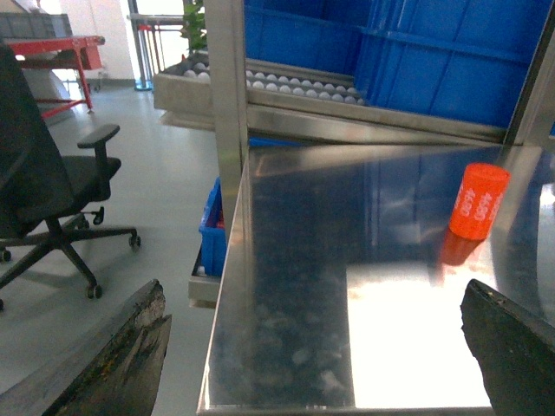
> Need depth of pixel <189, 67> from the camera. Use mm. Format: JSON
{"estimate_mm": 1009}
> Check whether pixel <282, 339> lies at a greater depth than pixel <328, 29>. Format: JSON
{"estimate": false}
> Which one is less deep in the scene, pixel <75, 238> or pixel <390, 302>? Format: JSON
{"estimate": "pixel <390, 302>"}
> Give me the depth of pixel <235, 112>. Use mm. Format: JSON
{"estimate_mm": 694}
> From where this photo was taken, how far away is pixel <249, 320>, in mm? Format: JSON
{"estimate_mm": 316}
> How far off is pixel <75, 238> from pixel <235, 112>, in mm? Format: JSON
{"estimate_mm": 1327}
